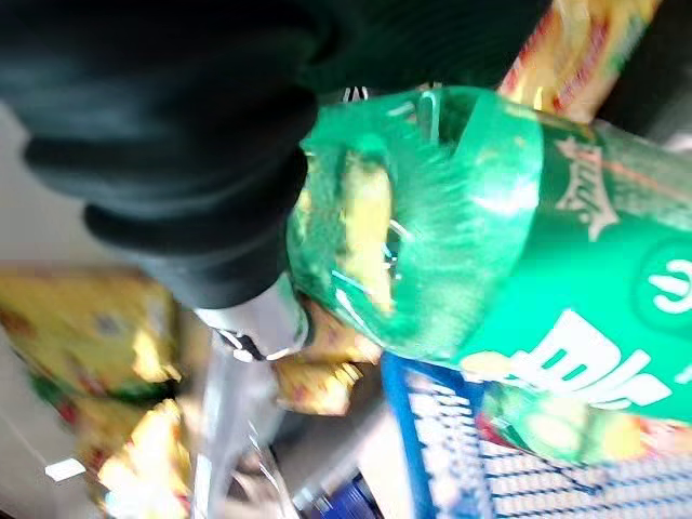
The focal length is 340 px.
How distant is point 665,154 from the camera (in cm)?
8.3

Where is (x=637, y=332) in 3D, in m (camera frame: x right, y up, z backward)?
(0.071, -0.013, -0.079)

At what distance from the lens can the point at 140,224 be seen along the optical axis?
0.059 metres

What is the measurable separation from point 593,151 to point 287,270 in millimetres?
77

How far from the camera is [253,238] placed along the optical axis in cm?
6.5

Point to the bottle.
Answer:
(520, 248)

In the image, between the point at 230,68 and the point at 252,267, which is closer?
the point at 230,68

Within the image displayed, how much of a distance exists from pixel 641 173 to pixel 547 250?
0.094 feet

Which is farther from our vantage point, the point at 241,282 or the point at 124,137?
the point at 241,282

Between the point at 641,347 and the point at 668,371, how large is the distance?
0.039ft

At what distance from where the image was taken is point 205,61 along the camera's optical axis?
1.68 inches

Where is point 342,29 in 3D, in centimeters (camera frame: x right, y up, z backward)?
(0.2, 4.6, -6.3)

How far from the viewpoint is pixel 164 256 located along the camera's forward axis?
0.062 meters

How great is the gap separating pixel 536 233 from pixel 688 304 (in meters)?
0.037

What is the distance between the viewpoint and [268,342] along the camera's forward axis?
9.5 cm

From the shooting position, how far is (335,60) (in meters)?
0.075

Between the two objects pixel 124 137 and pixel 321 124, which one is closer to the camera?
pixel 124 137

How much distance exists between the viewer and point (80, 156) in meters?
0.048
